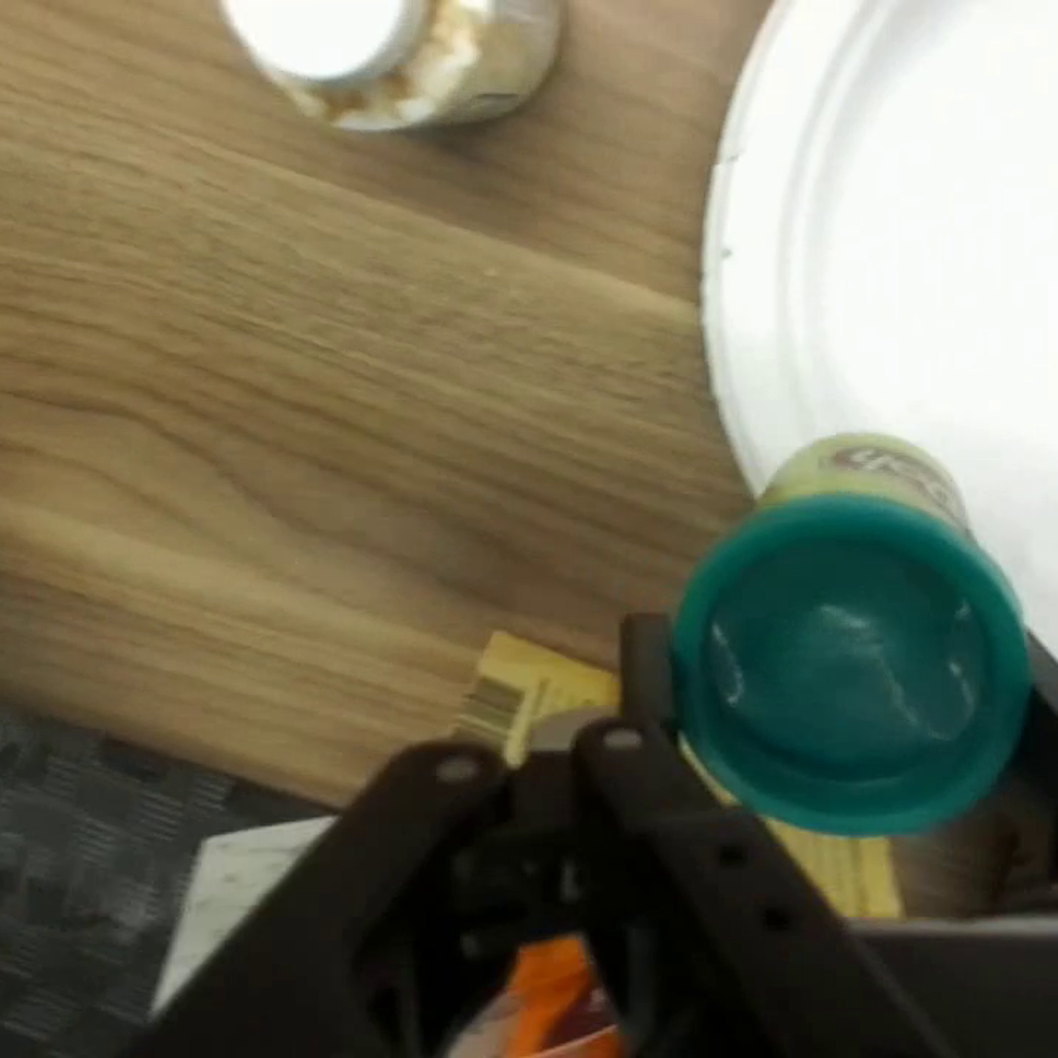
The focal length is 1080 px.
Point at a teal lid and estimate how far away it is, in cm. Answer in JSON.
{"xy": [850, 648], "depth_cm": 15.0}
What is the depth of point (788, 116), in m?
0.222
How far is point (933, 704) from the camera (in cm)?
15.0
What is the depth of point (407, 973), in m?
0.097
